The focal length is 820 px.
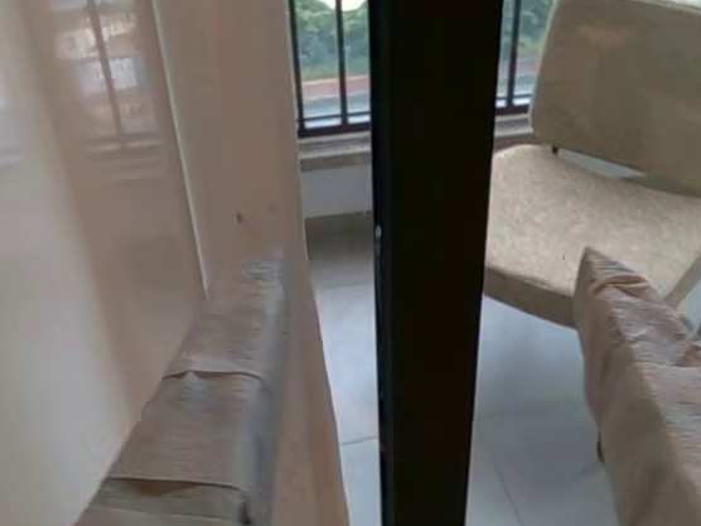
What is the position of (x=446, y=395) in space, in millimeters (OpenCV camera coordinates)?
(88, 123, 742)

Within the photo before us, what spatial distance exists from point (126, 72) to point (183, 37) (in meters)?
0.035

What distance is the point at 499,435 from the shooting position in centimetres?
156.1

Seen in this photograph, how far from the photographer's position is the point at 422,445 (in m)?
0.768

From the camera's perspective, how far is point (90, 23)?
1.191 ft

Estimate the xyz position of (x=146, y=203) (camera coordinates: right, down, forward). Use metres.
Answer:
(-0.101, -0.028, 0.420)

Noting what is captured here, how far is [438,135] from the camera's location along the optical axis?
607 mm

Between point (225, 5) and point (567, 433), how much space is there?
1357 mm

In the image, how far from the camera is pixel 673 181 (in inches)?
63.93

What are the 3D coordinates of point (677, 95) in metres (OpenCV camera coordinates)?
(0.609, -0.306, 1.553)

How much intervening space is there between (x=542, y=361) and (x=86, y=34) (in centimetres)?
148.4

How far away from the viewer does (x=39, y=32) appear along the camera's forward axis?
36.4 centimetres

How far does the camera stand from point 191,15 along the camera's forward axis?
0.353 metres

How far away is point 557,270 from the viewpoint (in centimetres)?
143.7

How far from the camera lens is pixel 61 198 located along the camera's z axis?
40.9 centimetres
